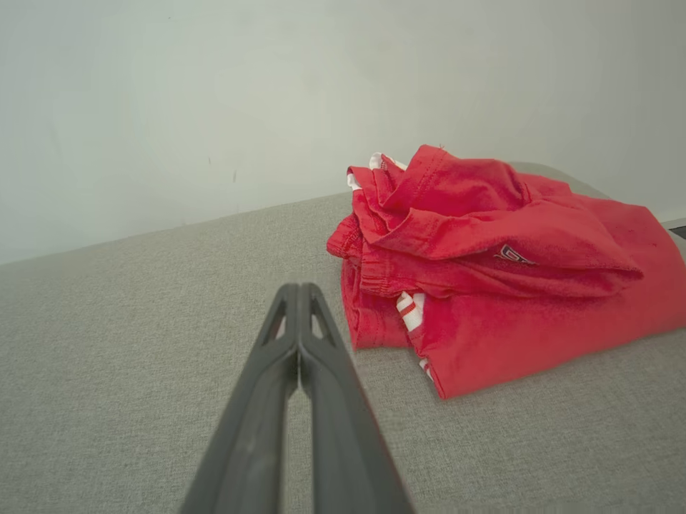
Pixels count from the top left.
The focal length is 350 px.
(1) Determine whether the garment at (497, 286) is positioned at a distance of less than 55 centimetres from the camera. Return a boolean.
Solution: true
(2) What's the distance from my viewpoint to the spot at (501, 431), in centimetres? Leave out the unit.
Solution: 18.5
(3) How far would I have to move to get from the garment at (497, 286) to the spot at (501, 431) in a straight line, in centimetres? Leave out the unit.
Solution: 8.1
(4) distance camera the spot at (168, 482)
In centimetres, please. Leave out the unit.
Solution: 17.9
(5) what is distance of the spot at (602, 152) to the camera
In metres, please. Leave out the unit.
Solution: 0.654
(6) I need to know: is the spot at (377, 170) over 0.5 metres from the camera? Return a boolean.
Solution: false
